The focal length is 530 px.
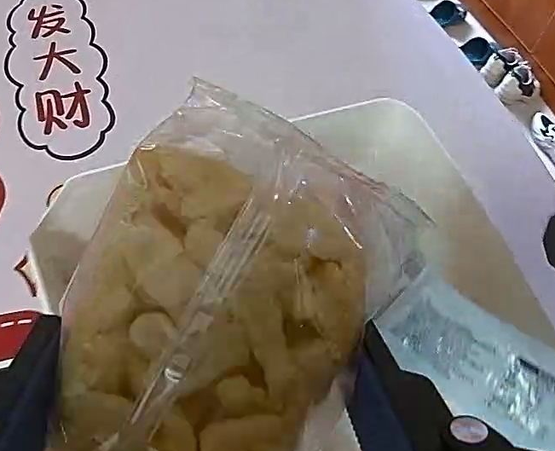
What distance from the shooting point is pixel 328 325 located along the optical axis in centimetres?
9.6

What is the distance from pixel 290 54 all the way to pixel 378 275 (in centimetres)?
38.8

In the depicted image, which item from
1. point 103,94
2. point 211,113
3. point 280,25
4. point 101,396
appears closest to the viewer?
point 101,396

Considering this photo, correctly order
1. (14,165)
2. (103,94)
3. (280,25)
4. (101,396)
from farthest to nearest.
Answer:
(280,25)
(103,94)
(14,165)
(101,396)

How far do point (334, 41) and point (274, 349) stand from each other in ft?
1.440

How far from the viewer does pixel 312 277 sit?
0.312 feet

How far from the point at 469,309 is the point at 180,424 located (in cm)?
21.5

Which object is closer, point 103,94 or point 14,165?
point 14,165

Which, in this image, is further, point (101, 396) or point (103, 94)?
point (103, 94)

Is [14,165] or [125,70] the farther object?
[125,70]

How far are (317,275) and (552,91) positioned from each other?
193.3cm

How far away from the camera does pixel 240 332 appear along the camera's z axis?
0.090 meters

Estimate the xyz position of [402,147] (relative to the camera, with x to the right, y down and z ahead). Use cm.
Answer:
(8.4, -5.0, 33.8)

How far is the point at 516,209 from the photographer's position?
41.8 centimetres

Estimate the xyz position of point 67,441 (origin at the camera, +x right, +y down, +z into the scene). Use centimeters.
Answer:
(-3.7, 4.1, 8.6)

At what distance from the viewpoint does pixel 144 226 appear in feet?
0.320

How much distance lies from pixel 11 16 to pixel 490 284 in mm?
457

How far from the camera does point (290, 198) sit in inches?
3.82

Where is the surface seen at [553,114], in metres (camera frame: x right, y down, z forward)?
(1.011, -0.375, 1.679)

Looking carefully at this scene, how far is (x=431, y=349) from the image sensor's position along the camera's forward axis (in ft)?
0.840

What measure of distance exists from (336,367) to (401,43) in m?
0.472

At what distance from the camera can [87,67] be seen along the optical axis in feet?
1.316

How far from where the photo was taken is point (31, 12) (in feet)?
1.392
